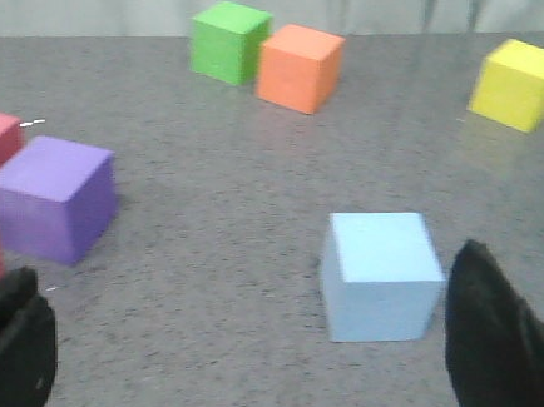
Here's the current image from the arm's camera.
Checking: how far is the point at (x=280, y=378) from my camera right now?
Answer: approximately 376 millimetres
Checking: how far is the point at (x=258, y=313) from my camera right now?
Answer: approximately 412 millimetres
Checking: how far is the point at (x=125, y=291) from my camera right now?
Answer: approximately 420 millimetres
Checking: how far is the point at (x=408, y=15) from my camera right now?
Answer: approximately 741 millimetres
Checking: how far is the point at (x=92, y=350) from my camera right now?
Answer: approximately 383 millimetres
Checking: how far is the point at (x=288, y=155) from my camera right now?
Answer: approximately 548 millimetres
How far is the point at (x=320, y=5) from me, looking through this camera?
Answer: approximately 722 millimetres
